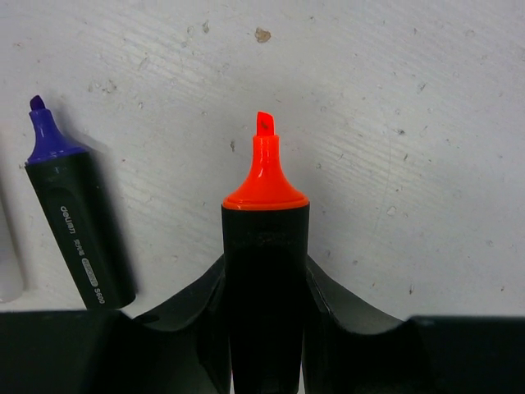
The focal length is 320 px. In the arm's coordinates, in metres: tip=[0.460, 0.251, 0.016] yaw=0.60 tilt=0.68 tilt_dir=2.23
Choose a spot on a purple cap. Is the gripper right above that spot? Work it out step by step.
Purple cap: pixel (52, 145)
Going straight down, the gripper lands at: (266, 240)
Error right in the image ≈ -0.089 m
Error up in the image ≈ 0.044 m
Image right, in the arm's axes = (cos(yaw), sin(yaw)) = (cos(0.60), sin(0.60)) = (0.825, 0.565)
Image up, in the arm's axes = (-sin(yaw), cos(yaw)) = (-0.565, 0.825)
Move = error right × image right + error up × image up = -0.089 × (0.825, 0.565) + 0.044 × (-0.565, 0.825) = (-0.098, -0.014) m
Goal = tip + move = (0.460, 0.251) + (-0.098, -0.014) = (0.362, 0.237) m
Distance to move = √((-0.098)² + (-0.014)²) = 0.099 m
Lined up (within 0.02 m)? 0.099 ≥ 0.02, so no
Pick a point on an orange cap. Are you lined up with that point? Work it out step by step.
Orange cap: pixel (267, 190)
Going straight down, the gripper lands at: (266, 240)
Error right in the image ≈ 0.004 m
Error up in the image ≈ 0.030 m
Image right, in the arm's axes = (cos(yaw), sin(yaw)) = (cos(0.60), sin(0.60)) = (0.825, 0.565)
Image up, in the arm's axes = (-sin(yaw), cos(yaw)) = (-0.565, 0.825)
Move = error right × image right + error up × image up = 0.004 × (0.825, 0.565) + 0.030 × (-0.565, 0.825) = (-0.014, 0.027) m
Goal = tip + move = (0.460, 0.251) + (-0.014, 0.027) = (0.446, 0.278) m
Distance to move = √((-0.014)² + 0.027²) = 0.030 m
Lined up (within 0.02 m)? 0.030 ≥ 0.02, so no
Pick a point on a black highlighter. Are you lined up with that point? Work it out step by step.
Black highlighter: pixel (61, 168)
Going straight down, the gripper lands at: (266, 240)
Error right in the image ≈ -0.084 m
Error up in the image ≈ 0.035 m
Image right, in the arm's axes = (cos(yaw), sin(yaw)) = (cos(0.60), sin(0.60)) = (0.825, 0.565)
Image up, in the arm's axes = (-sin(yaw), cos(yaw)) = (-0.565, 0.825)
Move = error right × image right + error up × image up = -0.084 × (0.825, 0.565) + 0.035 × (-0.565, 0.825) = (-0.089, -0.019) m
Goal = tip + move = (0.460, 0.251) + (-0.089, -0.019) = (0.371, 0.232) m
Distance to move = √((-0.089)² + (-0.019)²) = 0.091 m
Lined up (within 0.02 m)? 0.091 ≥ 0.02, so no
